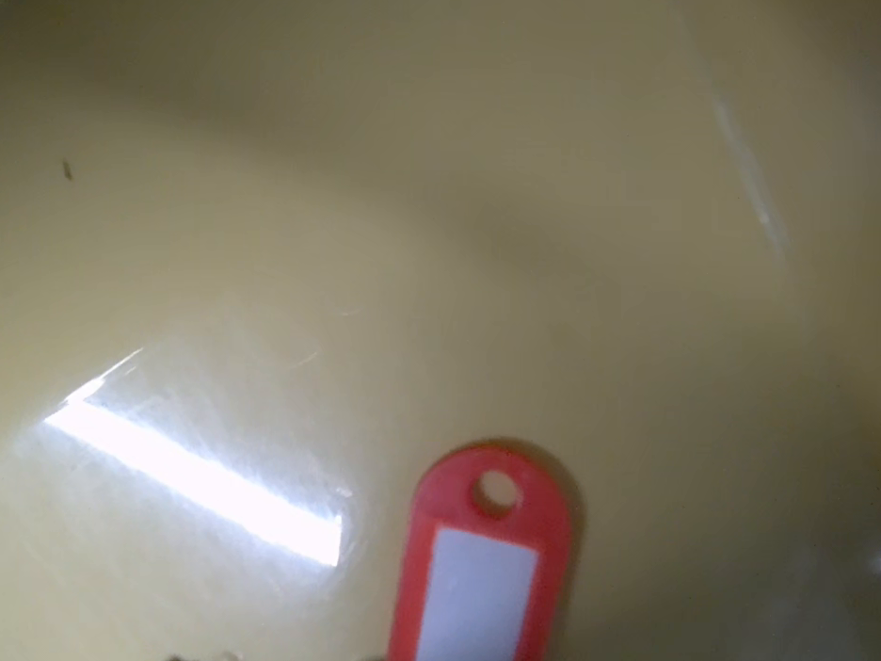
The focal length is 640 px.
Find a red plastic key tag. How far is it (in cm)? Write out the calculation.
Position in the image: (485, 562)
Edge pixels: (399, 592), (553, 621)
Size in pixels = √((553 − 399)² + (621 − 592)²) = 157 px
Real size ≈ 2.3 cm
Depth = focal length × real size / size in pixels = 640 × 2.3 / 157 = 9.4 cm
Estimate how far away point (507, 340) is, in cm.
8.7
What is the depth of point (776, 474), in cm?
8.4
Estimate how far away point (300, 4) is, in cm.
7.8
